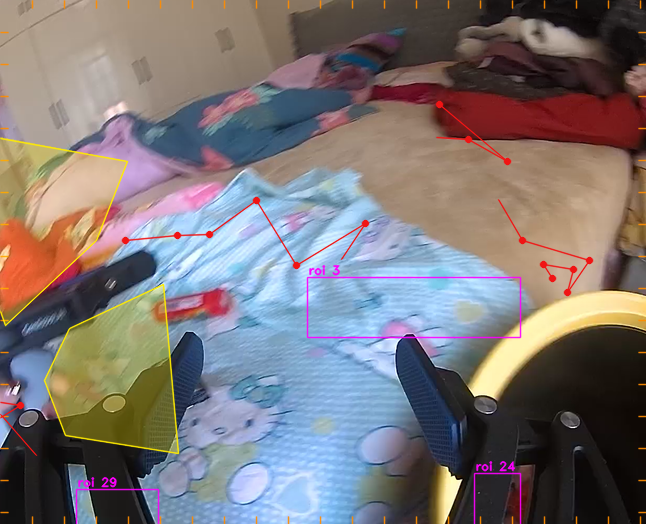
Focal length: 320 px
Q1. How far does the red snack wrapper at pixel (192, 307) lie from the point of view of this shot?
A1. 13.0 in

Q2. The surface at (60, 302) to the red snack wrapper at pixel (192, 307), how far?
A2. 8.4 in

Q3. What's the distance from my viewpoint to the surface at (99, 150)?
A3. 41.0 in

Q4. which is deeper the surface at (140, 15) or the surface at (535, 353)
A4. the surface at (140, 15)

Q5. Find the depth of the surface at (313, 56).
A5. 52.8 in

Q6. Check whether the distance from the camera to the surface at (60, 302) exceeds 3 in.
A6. yep

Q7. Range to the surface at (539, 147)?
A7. 19.7 in

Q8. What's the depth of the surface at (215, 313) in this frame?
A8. 13.3 in

